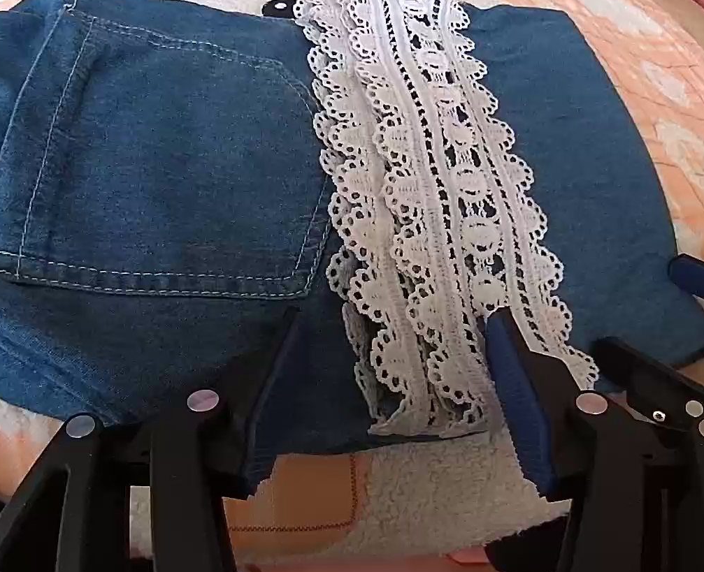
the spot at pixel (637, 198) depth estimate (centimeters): 16.9
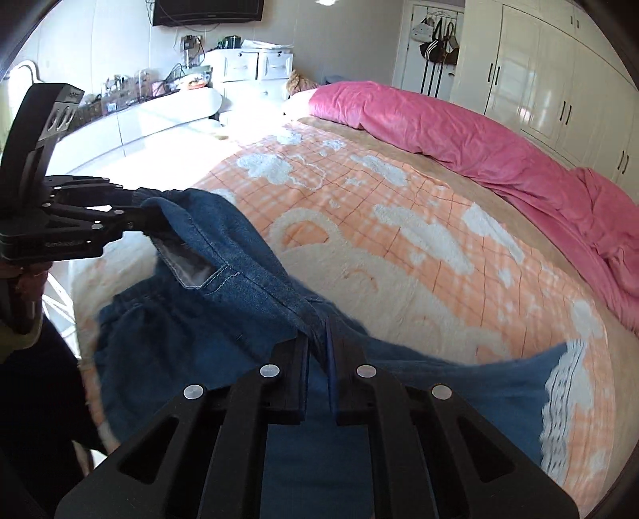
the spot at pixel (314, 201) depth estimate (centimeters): 37.0
